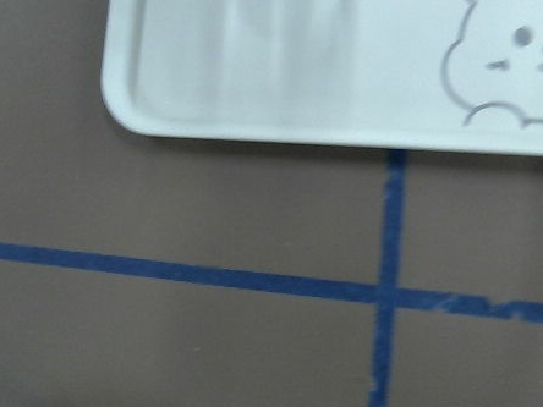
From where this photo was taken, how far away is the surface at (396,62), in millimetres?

294mm

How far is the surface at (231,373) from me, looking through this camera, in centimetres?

31.4cm

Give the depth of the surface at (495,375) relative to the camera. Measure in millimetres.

283mm

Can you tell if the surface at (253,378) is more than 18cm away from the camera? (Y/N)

Y

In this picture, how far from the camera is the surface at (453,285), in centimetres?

28.8cm

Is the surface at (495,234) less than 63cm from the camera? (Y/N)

Y

